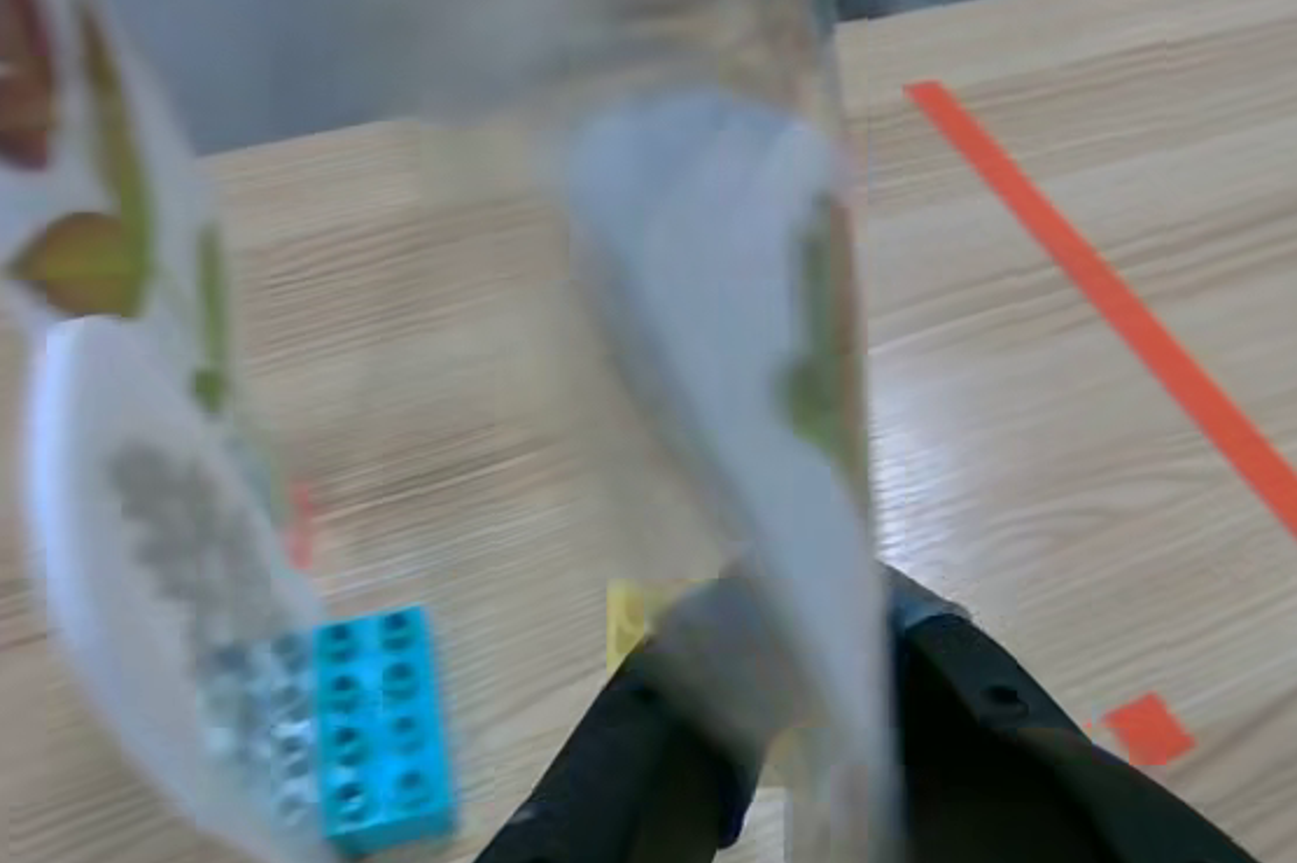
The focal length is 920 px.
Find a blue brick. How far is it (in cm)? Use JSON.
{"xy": [383, 749], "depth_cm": 22.9}
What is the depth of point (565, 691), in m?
0.283
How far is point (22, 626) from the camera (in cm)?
28.9
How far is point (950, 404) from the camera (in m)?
0.345
